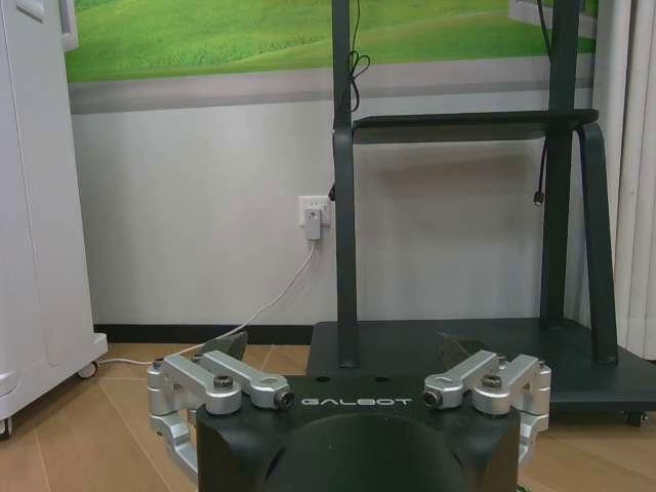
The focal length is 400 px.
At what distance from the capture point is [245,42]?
1.08m

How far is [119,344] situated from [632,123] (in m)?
1.48

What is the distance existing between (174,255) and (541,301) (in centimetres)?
102.3

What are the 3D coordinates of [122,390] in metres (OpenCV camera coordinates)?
(-0.472, 0.332, 0.942)

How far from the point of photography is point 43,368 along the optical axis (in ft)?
2.64

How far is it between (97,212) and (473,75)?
3.701 feet

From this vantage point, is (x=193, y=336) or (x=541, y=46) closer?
(x=541, y=46)

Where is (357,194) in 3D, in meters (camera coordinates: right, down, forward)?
(0.095, -0.152, 1.108)

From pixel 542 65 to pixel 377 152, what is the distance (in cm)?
47.6

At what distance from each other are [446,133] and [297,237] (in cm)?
48.5

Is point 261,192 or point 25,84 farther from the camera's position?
point 261,192

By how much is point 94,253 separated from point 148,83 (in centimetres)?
52.7

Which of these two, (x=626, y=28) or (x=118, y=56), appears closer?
(x=626, y=28)

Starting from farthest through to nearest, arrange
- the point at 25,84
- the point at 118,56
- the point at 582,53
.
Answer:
the point at 118,56 → the point at 582,53 → the point at 25,84

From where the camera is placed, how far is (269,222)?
1150mm

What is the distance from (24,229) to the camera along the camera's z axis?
762 millimetres

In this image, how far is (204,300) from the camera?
1.20 meters

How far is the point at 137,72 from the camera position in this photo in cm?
111.7

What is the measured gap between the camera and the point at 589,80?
1020mm

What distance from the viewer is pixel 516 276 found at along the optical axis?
111.3 centimetres

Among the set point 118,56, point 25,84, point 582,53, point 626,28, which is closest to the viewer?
point 25,84

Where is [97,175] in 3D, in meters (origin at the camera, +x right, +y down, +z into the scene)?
(-0.659, -0.217, 1.172)

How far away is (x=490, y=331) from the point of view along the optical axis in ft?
3.29
